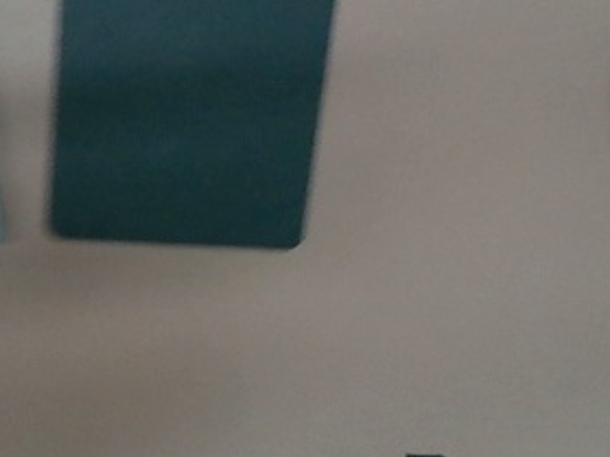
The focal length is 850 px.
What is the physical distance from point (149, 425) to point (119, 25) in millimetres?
268

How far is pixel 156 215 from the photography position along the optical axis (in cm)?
52.4

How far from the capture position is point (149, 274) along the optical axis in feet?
1.762

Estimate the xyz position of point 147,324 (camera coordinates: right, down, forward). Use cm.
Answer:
(-10.3, 6.2, 54.9)

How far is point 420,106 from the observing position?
0.543 metres

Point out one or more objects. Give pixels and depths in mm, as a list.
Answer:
- flat black mat (195, 71): 498 mm

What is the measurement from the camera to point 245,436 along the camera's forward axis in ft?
1.953

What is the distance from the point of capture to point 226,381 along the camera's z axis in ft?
1.893

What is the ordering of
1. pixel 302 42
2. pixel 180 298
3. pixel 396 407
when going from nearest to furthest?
pixel 302 42, pixel 180 298, pixel 396 407

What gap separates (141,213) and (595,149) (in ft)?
0.997

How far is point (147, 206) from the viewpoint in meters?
0.521

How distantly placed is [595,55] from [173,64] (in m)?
0.273

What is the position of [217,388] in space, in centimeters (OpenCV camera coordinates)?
(-6.0, 10.6, 57.7)

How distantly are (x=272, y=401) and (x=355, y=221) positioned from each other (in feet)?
0.451

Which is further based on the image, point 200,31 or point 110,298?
point 110,298

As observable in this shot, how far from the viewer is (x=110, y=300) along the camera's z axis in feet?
1.759

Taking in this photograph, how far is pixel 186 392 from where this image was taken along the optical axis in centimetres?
57.2

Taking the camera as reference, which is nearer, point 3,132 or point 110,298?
point 3,132
